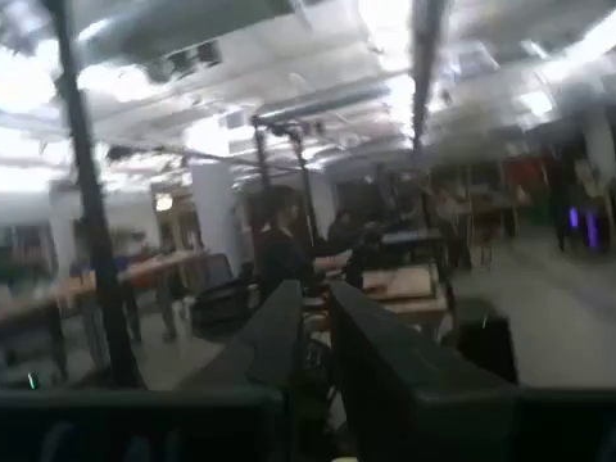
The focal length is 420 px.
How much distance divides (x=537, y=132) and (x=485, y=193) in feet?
2.492

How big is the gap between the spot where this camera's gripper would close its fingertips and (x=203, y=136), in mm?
4376

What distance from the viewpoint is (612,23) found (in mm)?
3619

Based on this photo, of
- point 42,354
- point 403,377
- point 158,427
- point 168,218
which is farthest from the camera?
point 168,218

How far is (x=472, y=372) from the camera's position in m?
0.063

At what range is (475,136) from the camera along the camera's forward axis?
14.489ft

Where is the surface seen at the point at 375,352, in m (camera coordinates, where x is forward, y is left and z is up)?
(0.071, -0.011, -0.020)

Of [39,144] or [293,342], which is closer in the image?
[293,342]

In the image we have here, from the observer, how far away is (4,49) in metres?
2.631

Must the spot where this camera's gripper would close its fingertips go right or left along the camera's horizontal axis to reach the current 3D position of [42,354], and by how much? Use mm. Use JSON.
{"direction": "left", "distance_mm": 1949}

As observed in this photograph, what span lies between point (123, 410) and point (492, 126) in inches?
191.71

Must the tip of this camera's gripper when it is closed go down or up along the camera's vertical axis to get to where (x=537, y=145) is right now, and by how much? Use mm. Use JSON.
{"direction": "up", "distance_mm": 874}

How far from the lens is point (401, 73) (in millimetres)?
4047

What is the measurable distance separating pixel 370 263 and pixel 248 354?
2199 mm

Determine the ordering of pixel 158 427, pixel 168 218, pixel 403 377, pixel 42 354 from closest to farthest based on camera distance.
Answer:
pixel 158 427
pixel 403 377
pixel 42 354
pixel 168 218

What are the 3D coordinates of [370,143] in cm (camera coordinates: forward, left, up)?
(441.6, -64.1, 91.9)

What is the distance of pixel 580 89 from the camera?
164.29 inches

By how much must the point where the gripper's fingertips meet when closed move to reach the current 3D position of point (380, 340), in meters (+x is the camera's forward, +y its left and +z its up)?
(-0.037, -0.011, 0.000)

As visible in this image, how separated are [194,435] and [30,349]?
3557 millimetres

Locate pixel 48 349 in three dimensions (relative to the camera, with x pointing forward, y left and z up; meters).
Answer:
(2.918, 1.930, -0.883)

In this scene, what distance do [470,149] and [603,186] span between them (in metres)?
1.256

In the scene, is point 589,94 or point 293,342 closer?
point 293,342

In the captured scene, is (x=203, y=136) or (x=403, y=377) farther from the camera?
(x=203, y=136)

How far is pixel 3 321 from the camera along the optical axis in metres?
2.749

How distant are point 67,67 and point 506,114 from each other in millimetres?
4407

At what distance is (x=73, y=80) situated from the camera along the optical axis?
2.687 feet

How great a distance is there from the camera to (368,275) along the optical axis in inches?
83.66
